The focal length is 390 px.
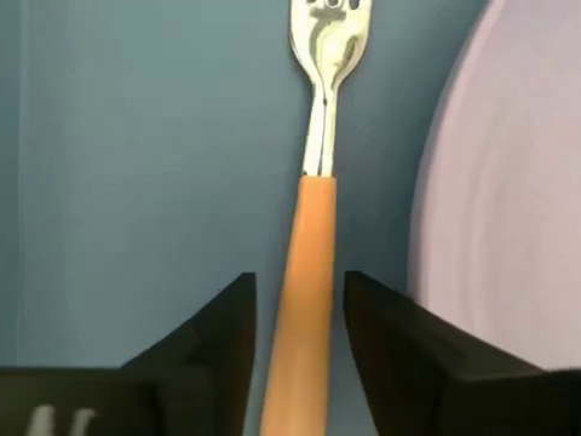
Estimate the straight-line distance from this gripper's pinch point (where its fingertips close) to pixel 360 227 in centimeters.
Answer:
2.8

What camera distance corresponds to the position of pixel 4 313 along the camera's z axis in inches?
4.01

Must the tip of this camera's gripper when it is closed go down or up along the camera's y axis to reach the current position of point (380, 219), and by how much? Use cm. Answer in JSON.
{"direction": "up", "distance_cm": 1.9}

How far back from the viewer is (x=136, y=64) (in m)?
0.107

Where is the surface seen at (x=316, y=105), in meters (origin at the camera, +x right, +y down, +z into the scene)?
(0.007, -0.032, 0.114)

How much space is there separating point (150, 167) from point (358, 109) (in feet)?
0.210

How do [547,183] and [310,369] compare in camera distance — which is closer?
[310,369]

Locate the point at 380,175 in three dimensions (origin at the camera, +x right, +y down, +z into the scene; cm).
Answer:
(2.7, -1.3, 12.3)

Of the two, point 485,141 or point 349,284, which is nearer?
point 349,284

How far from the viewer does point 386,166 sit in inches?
4.85

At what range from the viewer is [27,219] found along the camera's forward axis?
0.337 feet

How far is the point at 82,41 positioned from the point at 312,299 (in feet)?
0.311

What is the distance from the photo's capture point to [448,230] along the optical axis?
117mm

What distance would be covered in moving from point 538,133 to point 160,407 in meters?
0.135

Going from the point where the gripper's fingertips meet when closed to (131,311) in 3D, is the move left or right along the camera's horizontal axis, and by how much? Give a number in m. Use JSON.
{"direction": "left", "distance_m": 0.048}

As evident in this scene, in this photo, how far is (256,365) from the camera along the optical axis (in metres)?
0.117

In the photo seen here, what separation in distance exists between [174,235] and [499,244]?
3.87 inches

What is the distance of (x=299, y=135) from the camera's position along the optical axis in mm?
117

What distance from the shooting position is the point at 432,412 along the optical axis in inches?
2.47

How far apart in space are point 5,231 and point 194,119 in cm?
6.0

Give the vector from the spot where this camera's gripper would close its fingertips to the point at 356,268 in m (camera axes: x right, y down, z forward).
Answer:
(0.018, -0.004, 0.012)

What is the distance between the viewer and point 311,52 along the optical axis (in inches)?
4.45

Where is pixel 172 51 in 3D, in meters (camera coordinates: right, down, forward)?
(-0.033, -0.047, 0.109)

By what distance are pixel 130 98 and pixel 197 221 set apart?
3.9cm
